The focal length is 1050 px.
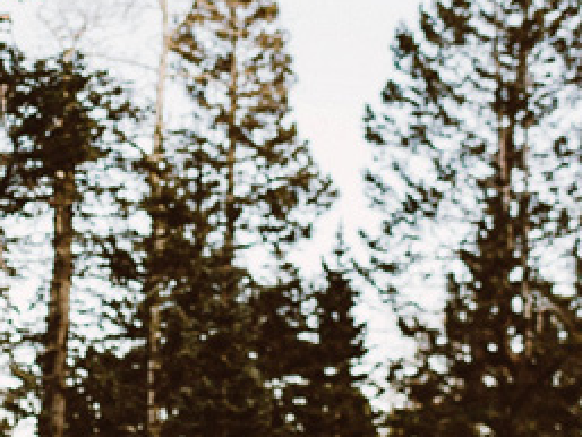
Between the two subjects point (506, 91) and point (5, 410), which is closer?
point (5, 410)

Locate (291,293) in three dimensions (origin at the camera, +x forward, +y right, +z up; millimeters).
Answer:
(25707, -32, -1802)

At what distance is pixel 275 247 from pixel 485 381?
18.1 feet

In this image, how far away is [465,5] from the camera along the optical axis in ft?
80.8

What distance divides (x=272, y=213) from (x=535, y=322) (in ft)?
20.8

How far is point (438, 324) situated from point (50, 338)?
831 centimetres

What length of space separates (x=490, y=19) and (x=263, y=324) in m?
8.52

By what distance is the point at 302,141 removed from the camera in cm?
2567

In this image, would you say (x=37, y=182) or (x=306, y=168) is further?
(x=306, y=168)

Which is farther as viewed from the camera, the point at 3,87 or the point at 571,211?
the point at 571,211

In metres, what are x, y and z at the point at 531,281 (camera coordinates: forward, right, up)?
(22.49, 4.78, -1.29)

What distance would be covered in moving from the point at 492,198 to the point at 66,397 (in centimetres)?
983

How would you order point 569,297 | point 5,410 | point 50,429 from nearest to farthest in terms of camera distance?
1. point 5,410
2. point 50,429
3. point 569,297

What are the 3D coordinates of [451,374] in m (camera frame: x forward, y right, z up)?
(22.98, 3.30, -3.29)

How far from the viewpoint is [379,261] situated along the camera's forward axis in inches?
930

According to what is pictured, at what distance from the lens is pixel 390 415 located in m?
27.1

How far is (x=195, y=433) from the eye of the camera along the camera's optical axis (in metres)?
19.2

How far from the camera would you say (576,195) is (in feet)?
75.2

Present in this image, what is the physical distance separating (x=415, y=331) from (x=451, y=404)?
1652 mm

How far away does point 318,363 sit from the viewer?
24.7 m

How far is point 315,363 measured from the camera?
80.9 feet

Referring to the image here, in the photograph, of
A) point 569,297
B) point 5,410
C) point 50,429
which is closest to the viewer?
point 5,410

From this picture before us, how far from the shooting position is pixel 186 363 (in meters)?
19.9
